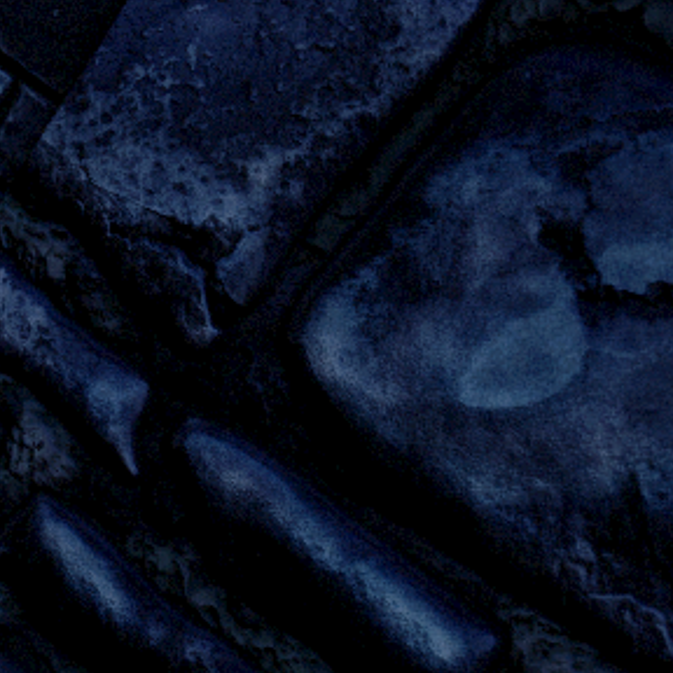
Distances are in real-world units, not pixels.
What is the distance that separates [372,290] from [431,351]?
10cm

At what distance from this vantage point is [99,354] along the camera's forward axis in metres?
0.98

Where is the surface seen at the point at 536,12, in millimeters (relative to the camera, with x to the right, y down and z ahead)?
(228, -378, 853)

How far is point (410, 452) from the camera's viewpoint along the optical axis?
921mm

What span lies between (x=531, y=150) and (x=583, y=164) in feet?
0.19

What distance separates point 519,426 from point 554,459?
0.17 ft

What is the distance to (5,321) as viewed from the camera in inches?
39.3

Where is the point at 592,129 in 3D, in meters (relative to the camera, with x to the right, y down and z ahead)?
(0.29, -0.24, 0.86)

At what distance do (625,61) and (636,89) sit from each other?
34 millimetres

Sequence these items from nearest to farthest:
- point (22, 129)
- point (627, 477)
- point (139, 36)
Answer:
point (627, 477) < point (139, 36) < point (22, 129)

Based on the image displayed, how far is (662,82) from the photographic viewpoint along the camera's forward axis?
2.76 ft

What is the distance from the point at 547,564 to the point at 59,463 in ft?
2.04

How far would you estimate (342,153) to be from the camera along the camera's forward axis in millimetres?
903

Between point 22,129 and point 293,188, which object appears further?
point 22,129

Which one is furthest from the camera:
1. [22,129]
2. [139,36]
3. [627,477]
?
[22,129]

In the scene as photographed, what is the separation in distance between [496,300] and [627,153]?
0.22 meters

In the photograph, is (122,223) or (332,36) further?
(122,223)

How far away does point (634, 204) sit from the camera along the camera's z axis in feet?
2.81

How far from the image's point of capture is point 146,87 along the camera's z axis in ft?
3.09

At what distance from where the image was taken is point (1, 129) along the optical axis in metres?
1.02

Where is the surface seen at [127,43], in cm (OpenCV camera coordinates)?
(-28, -40, 95)

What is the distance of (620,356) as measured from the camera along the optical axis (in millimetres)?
874
